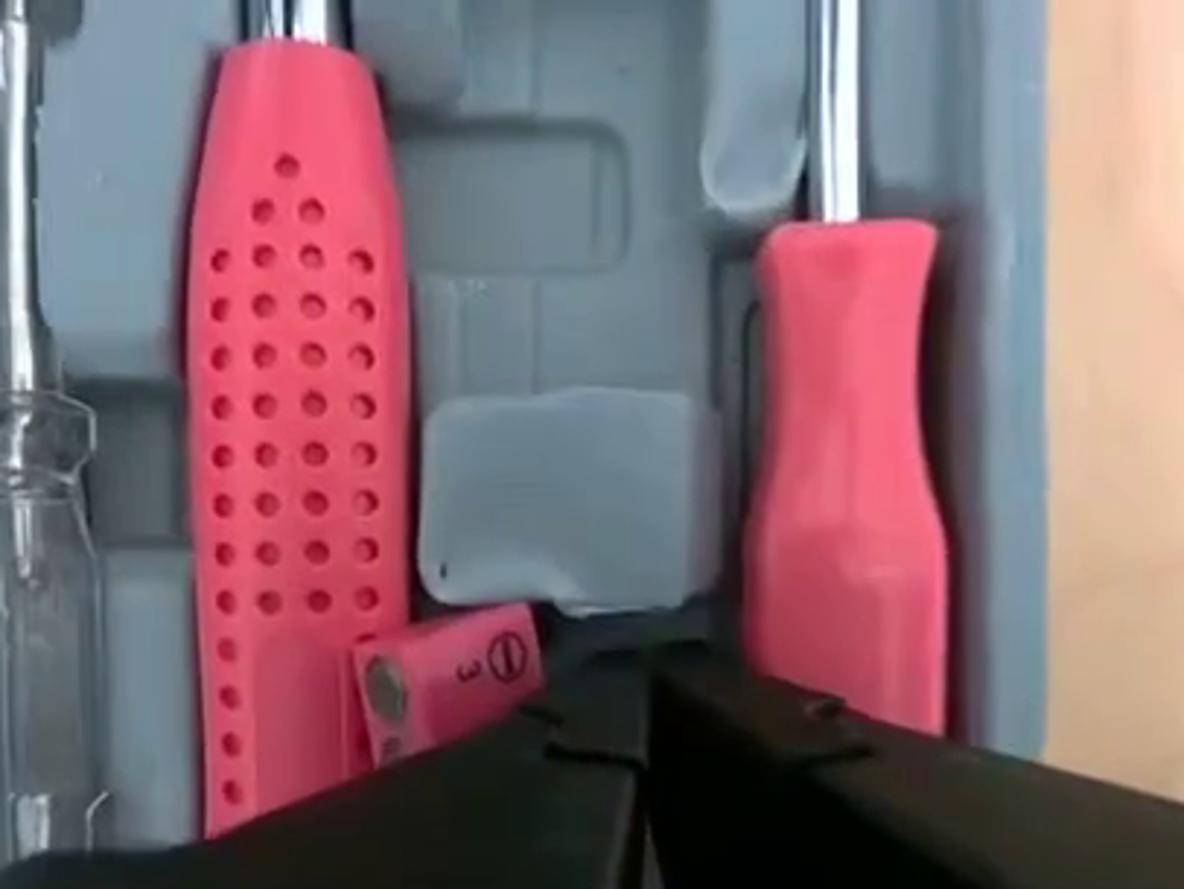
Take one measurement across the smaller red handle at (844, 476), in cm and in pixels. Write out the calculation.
Real size ~ 1.9 cm
Edges: (756, 476), (931, 476)
Size in the image = 931 - 756 = 175 px
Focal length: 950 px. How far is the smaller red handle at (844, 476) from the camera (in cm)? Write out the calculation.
Depth = focal length * real size / size in the image = 950 * 1.9 / 175 = 10.3 cm
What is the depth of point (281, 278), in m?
0.104
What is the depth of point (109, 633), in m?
0.110
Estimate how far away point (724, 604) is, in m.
0.115
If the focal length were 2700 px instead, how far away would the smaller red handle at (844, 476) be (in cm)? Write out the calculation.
Depth = focal length * real size / size in the image = 2700 * 1.9 / 175 = 29.3 cm
